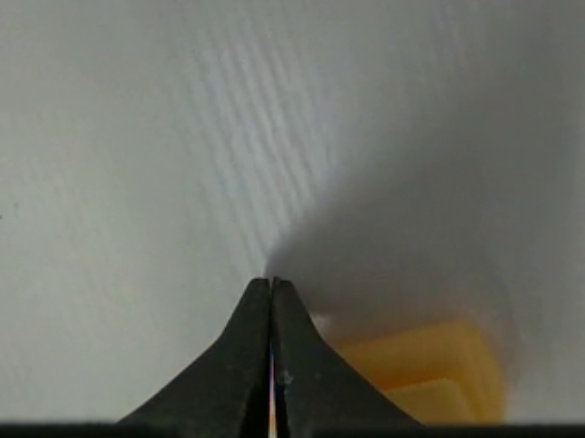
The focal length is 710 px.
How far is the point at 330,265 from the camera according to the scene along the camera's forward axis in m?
0.15

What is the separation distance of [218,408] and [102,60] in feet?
0.28

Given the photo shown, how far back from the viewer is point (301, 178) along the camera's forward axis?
140 millimetres

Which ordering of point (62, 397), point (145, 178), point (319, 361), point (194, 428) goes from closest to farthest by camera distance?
point (194, 428) → point (319, 361) → point (145, 178) → point (62, 397)

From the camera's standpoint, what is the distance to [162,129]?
0.14 m

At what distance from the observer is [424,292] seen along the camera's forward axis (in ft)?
0.47

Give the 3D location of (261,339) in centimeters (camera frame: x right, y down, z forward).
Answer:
(-0.5, 1.9, 11.1)

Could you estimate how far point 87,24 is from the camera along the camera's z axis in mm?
141

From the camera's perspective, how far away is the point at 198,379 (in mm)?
95

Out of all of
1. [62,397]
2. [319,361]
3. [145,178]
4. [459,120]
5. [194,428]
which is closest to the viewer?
[194,428]

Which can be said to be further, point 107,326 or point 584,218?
point 107,326

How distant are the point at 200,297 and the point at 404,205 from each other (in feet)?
0.17

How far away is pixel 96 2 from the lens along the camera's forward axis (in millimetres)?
138

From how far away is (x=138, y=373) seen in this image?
0.17 m

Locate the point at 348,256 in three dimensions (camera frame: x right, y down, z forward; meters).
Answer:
(0.011, 0.007, 0.144)

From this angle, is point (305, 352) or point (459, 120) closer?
point (305, 352)

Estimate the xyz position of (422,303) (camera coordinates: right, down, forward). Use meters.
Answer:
(0.026, 0.017, 0.143)

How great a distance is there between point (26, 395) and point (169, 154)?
8.6 cm

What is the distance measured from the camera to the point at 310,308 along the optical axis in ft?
0.50

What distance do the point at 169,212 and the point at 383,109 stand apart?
0.171 feet

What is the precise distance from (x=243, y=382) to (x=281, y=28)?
6.8 centimetres

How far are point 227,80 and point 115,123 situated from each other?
0.03 meters

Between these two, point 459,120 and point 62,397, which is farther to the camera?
point 62,397
